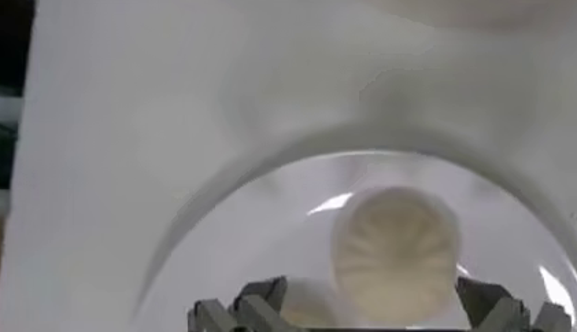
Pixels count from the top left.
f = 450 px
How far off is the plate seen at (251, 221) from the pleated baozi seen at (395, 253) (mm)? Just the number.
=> 97
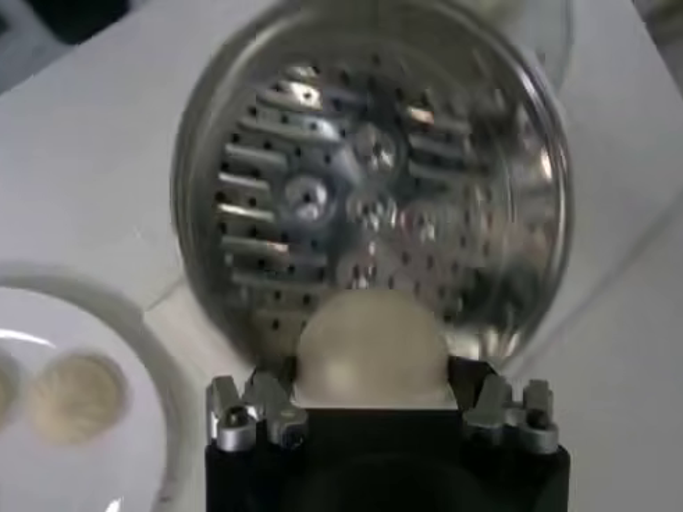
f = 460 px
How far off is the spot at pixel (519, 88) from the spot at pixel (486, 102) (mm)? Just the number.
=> 35
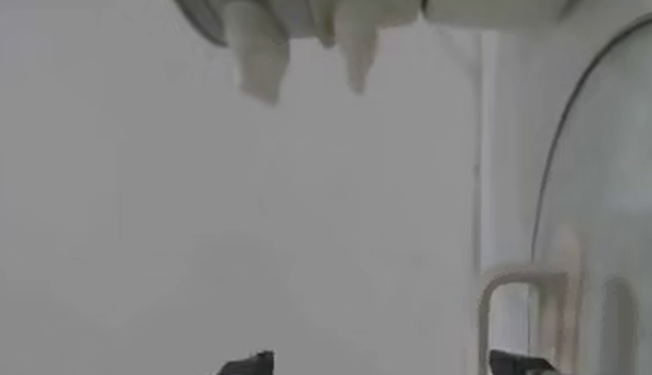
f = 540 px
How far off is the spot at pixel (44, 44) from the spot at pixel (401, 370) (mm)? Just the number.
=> 579
